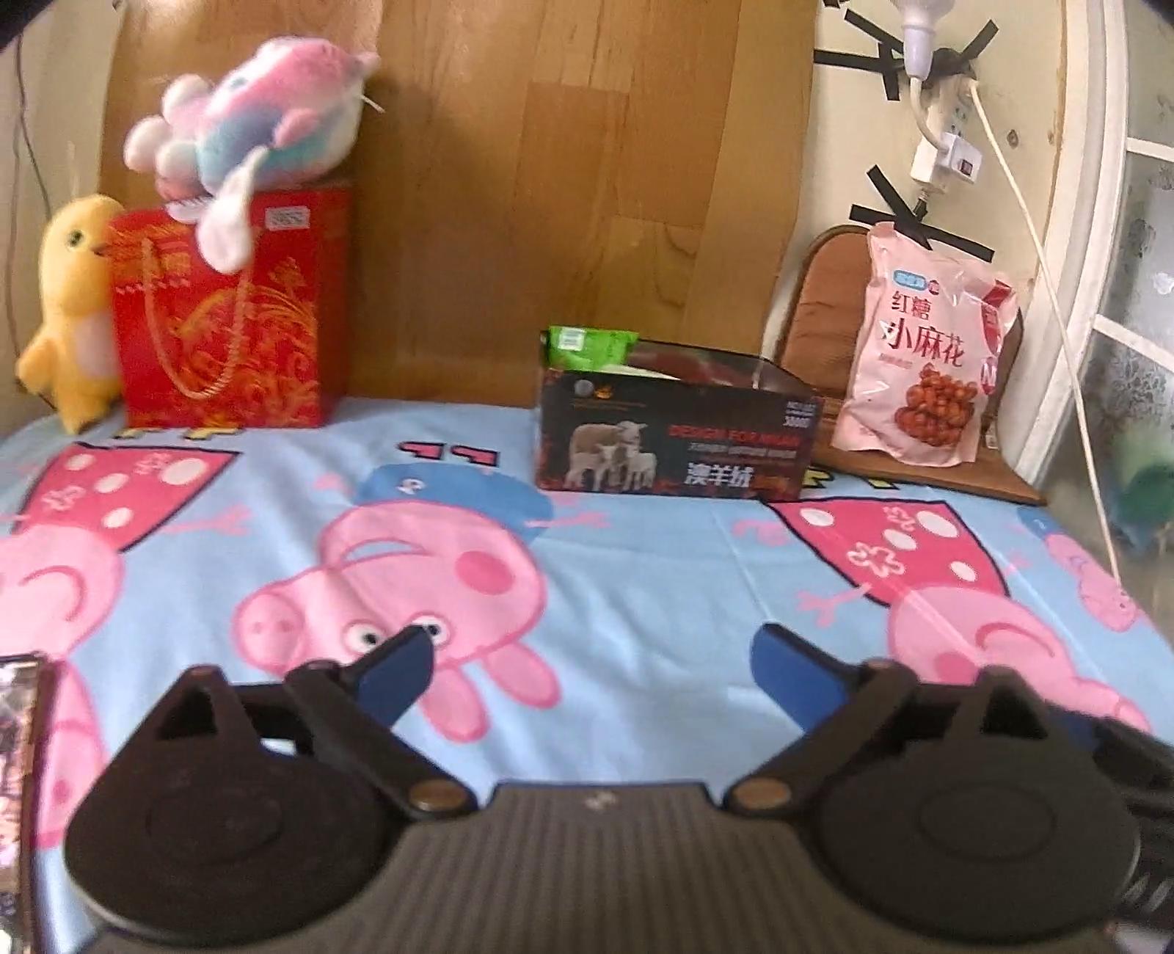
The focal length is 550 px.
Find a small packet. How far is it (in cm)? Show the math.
Position in the image: (591, 347)
Opposite edges: (543, 346), (629, 353)
Size in pixels = √((629 - 543)² + (353 - 346)²) = 86 px
Physical size ≈ 6.5 cm
Depth = focal length × physical size / size in pixels = 550 × 6.5 / 86 = 41.6 cm
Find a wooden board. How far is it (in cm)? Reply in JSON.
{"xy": [551, 169], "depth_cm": 40.7}
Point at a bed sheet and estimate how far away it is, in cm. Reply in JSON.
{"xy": [646, 573], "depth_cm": 29.2}
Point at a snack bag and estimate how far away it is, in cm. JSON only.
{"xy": [925, 353], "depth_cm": 43.6}
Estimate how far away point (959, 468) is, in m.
0.506
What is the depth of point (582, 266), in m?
0.463
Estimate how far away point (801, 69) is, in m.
0.363
